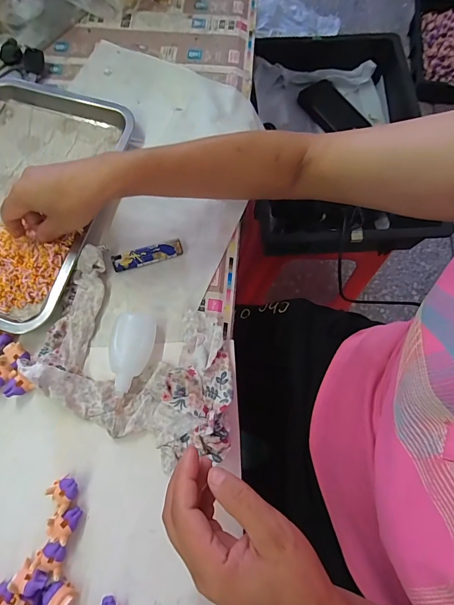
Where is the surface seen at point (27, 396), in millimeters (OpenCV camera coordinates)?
(-206, 97, 348)

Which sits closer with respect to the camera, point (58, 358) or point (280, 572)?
point (280, 572)

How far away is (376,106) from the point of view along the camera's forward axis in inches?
30.57

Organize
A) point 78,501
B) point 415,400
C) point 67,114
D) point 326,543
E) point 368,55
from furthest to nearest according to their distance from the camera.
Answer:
1. point 368,55
2. point 67,114
3. point 326,543
4. point 78,501
5. point 415,400

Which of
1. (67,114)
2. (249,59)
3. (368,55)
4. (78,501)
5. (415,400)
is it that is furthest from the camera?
(368,55)

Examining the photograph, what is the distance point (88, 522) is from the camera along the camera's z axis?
321mm

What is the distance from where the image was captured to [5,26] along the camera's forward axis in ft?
1.584

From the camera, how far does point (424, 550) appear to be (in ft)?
0.751

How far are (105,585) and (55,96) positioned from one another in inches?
21.84

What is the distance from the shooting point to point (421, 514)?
240 millimetres

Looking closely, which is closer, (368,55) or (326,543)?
(326,543)

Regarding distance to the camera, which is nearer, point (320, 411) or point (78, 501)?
point (78, 501)

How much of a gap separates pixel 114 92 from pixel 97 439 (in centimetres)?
44.0

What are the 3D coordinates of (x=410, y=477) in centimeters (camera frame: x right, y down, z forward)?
(12.7, 12.3, 25.8)

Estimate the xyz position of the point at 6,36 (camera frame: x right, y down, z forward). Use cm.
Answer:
(-30.9, -36.9, 48.7)

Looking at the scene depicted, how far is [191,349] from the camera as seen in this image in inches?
14.81

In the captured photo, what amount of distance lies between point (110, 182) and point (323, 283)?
0.927 metres

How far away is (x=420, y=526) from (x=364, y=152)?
0.940 feet

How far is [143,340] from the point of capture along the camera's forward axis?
0.368 meters

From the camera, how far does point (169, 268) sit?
16.11 inches

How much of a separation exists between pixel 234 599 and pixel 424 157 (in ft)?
1.087

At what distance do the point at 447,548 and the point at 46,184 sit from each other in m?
0.403

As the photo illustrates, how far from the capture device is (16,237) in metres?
0.379
